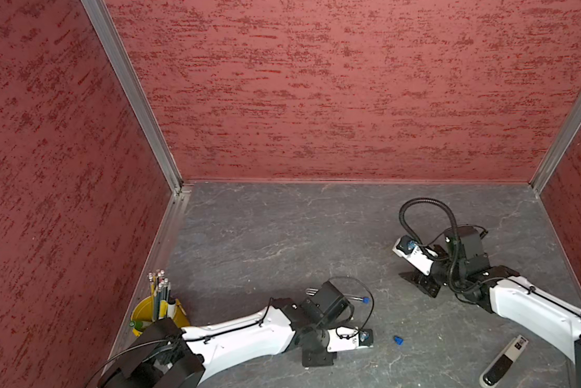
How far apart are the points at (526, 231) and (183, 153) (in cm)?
106.5
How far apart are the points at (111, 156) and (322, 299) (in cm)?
65.4
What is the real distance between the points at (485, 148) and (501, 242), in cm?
29.2
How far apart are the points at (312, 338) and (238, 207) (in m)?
0.629
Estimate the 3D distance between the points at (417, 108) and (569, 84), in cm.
39.6
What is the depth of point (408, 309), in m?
0.960
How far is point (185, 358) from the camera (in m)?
0.446
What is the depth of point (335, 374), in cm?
85.5
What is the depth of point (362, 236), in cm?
110.4
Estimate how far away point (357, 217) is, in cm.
114.9
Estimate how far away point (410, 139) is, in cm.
111.4
